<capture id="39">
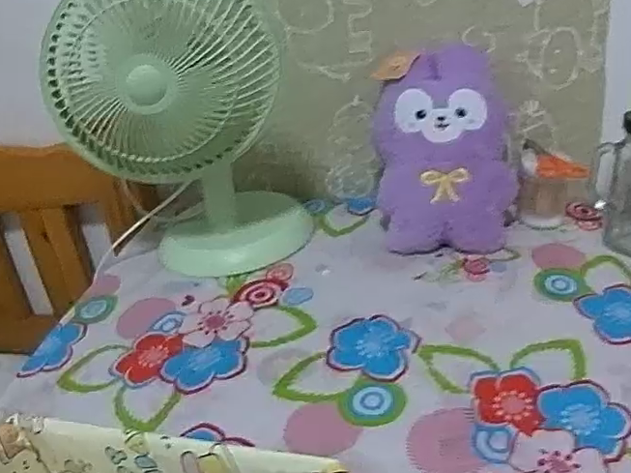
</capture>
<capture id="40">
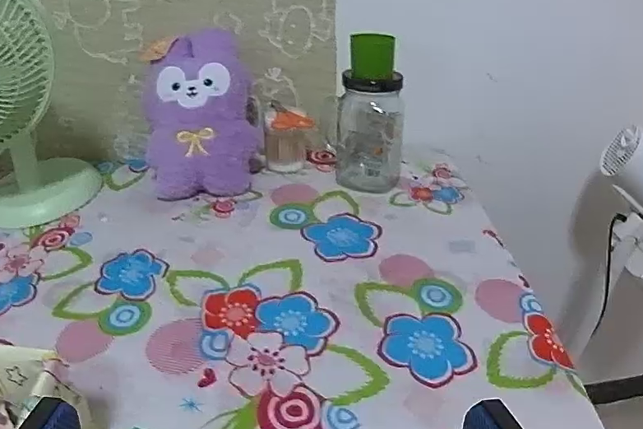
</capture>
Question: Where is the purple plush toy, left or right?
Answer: left

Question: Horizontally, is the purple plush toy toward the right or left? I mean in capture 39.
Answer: right

